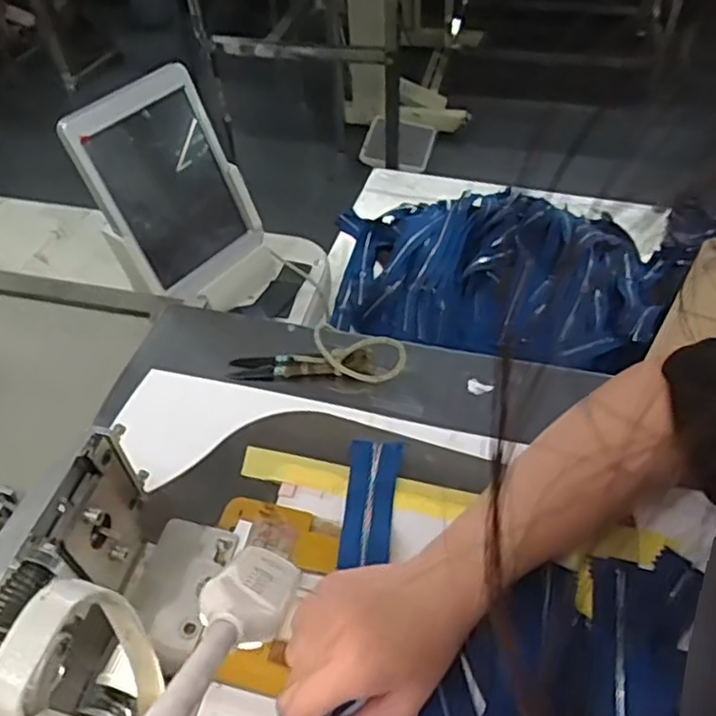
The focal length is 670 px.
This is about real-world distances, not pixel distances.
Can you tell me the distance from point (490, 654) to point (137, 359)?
1.156 ft

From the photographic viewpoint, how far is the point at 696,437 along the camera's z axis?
43.5 cm

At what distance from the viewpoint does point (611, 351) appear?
0.841 m

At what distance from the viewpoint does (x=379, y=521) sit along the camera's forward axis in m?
0.453

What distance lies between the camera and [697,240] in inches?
38.32

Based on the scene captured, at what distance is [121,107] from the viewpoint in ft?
2.106

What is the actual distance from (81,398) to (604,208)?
34.29 inches

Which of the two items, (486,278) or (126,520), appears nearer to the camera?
(126,520)

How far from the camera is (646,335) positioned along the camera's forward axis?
0.852 metres

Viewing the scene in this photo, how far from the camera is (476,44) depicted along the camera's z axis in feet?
8.694

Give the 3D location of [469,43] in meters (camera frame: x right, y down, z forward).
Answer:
(0.446, -1.256, 2.671)

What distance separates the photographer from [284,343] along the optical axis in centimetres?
55.9

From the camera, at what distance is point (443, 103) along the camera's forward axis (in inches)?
96.24

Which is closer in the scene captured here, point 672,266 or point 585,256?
point 585,256

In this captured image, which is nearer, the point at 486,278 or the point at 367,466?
the point at 367,466

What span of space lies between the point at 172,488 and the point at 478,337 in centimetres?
49.3

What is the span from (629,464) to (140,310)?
43.5cm

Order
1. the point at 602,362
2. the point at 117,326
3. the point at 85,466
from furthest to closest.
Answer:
the point at 602,362
the point at 117,326
the point at 85,466

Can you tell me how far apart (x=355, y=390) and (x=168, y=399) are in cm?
15.2

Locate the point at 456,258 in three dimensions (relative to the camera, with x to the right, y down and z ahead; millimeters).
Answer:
(131, -133, 895)

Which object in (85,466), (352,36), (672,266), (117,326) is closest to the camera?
(85,466)

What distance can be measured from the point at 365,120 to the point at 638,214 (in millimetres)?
1588

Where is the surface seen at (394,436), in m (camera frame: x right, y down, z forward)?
(0.027, 0.058, 0.495)
